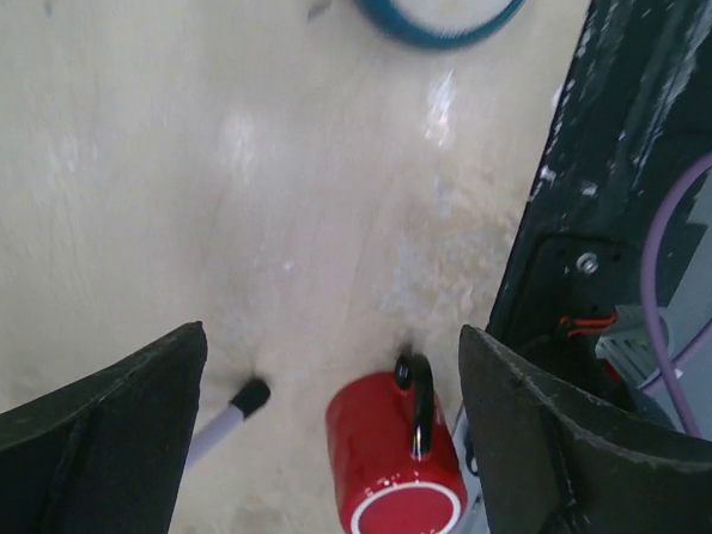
For alignment with the red mug at [399, 485], what lateral step should the arm take in centimetres? A rough figure will do.
Answer: 3 right
What distance is the red mug at [399, 485] from the camera at in centimetres? A rough figure will do. Leave out the unit.
Answer: 30
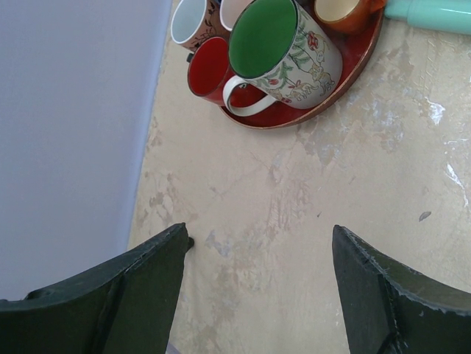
For alignment with the mug at [285, 59], what lateral step should the arm take in centimetres? A rough figure will do.
Answer: 2 right
What distance is the red tray at [281, 116] from the camera at in centimetres? A rough figure will do. Leave out the unit.
Answer: 45
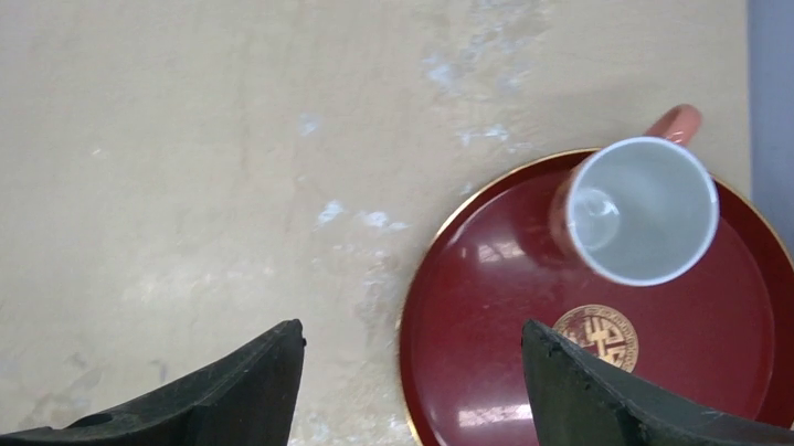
For alignment with the glossy red mug at [635, 199], what lateral step should the arm take in centimetres? A rough figure will do.
Answer: 15 right
What distance is the glossy red mug at [635, 199] from the camera at in centimetres? A rough figure will do. Leave out the unit.
Answer: 33
